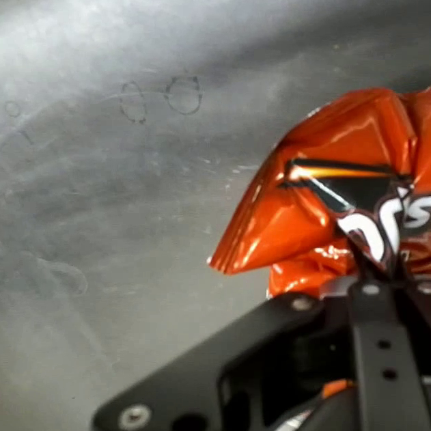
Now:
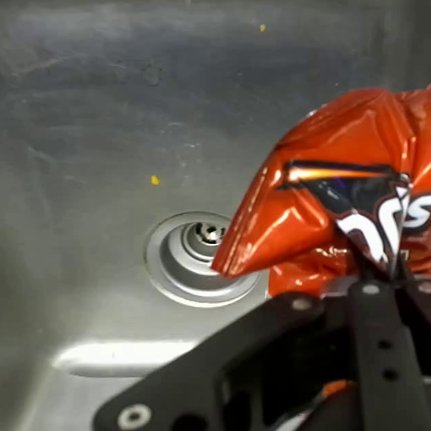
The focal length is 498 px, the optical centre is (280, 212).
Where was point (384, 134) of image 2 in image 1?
moved
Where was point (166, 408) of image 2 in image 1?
on the gripper
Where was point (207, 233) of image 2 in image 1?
hidden
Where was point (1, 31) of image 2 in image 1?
out of view
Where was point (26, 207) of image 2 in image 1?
[66, 345]
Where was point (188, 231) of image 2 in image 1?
hidden
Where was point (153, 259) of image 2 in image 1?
hidden
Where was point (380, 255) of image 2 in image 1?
moved
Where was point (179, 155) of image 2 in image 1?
hidden
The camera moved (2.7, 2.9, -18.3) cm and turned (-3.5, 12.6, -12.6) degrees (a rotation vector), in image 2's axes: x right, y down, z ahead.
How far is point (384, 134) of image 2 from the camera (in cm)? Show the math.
Match in image 1: it moved, so can't triangulate
Estimated depth ≈ 14.2 cm
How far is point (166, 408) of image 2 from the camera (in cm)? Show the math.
Match in image 1: it moves with the camera, so can't triangulate
Estimated depth ≈ 8.7 cm
